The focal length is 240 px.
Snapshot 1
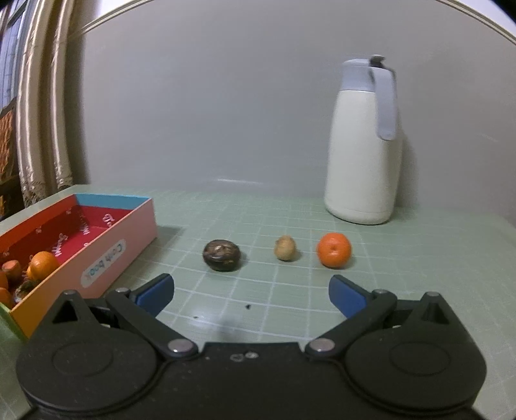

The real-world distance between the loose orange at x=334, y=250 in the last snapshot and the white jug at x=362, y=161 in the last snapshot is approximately 155 mm.
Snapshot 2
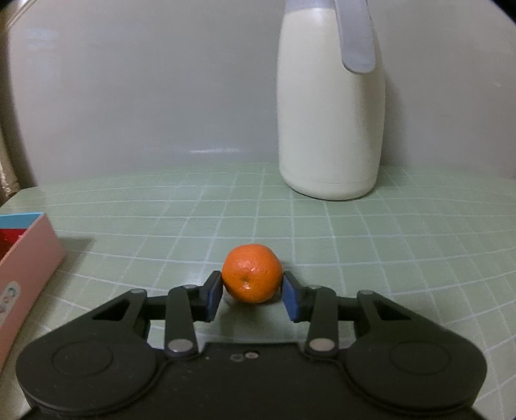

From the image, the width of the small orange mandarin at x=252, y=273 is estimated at 34 mm.
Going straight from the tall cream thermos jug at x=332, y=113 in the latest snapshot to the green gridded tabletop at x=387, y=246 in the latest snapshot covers 129 mm.
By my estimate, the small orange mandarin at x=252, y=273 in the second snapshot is 123 mm from the camera.
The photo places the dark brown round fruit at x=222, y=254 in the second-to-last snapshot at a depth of 239 mm.
